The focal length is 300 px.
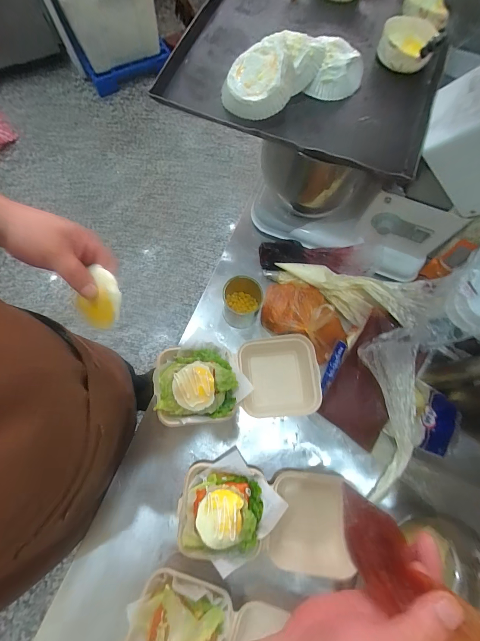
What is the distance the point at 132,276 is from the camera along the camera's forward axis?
150.2 cm

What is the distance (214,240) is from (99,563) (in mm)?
1389

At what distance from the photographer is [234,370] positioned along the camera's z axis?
1.874 feet

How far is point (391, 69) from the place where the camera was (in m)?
0.53

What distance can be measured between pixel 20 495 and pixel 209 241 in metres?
1.47

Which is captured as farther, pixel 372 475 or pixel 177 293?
pixel 177 293

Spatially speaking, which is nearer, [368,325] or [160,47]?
[368,325]

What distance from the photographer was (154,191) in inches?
65.45

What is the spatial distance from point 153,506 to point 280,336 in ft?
1.27

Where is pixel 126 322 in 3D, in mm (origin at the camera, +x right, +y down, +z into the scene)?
(-539, 9, 1444)

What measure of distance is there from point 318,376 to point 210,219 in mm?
1266

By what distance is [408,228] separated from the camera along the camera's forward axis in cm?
58.6

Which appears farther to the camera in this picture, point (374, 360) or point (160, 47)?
point (160, 47)

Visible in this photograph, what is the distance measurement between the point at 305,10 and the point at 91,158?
1.53m

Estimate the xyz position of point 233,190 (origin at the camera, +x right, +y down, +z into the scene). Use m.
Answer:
(-0.034, -0.720, 1.703)

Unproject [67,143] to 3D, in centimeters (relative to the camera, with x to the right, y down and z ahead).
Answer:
(-98.7, -100.7, 175.7)

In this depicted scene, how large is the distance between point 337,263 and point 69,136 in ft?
6.14

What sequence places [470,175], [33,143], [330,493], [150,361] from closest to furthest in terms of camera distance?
[470,175] < [330,493] < [150,361] < [33,143]

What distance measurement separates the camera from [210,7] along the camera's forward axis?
542 mm

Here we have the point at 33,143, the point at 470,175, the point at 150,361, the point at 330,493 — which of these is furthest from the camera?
the point at 33,143

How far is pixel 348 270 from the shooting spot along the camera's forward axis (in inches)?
25.37

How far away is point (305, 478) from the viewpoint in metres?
0.56

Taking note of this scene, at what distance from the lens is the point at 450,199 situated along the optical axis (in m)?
0.51
